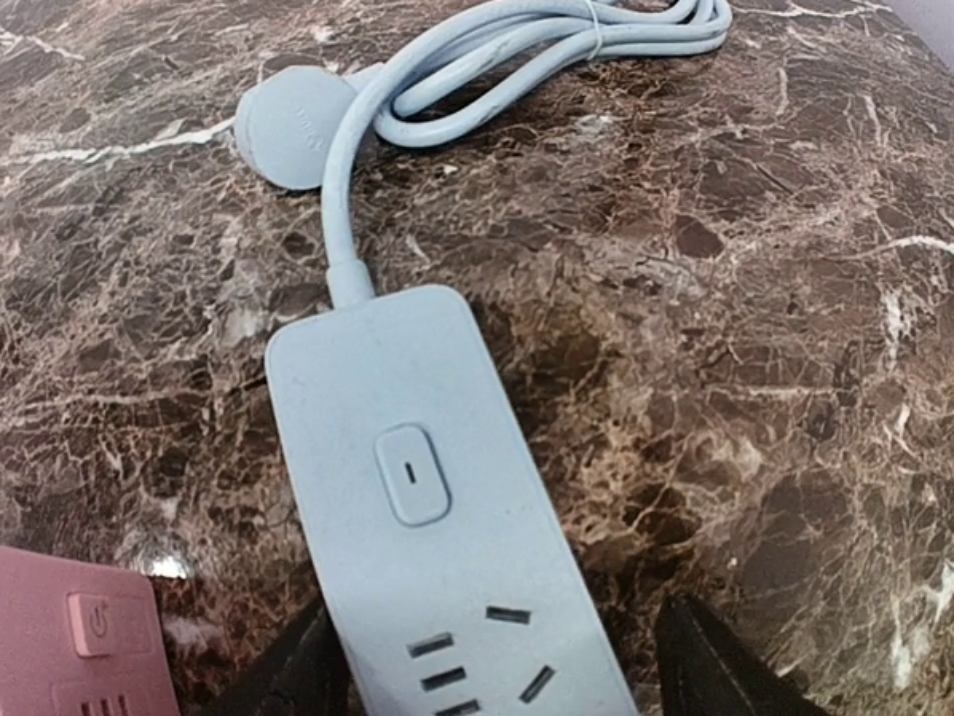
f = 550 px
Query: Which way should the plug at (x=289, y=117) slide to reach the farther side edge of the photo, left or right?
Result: right
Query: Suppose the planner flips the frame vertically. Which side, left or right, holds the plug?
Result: left
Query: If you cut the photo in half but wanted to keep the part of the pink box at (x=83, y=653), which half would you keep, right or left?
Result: left
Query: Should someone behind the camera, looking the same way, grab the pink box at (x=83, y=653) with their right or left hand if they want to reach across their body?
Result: right
